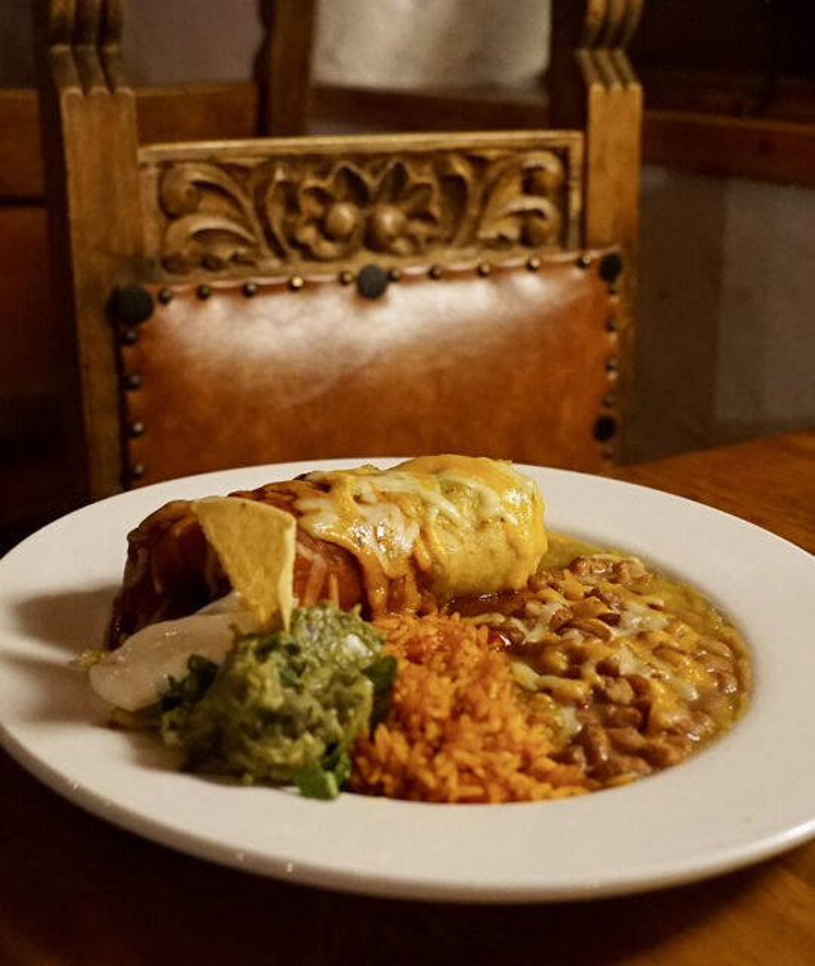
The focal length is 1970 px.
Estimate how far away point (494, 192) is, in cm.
148.6
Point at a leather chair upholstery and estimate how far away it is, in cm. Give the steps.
Location: (376, 366)
Edge pixels: (123, 384), (616, 347)
Span in the image = sqrt((616 - 123)**2 + (384 - 347)**2) = 494 px
Physical span ~ 37.1 cm
Distance = focal length * physical span / span in the image = 1970 * 37.1 / 494 = 147.9 cm
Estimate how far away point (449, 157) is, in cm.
145.2
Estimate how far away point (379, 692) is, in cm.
85.8
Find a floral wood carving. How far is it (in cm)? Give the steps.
Location: (356, 207)
Edge pixels: (151, 216), (574, 198)
Span in the image = sqrt((574 - 151)**2 + (216 - 198)**2) = 423 px
Physical span ~ 30.8 cm
Distance = focal length * physical span / span in the image = 1970 * 30.8 / 423 = 143.4 cm
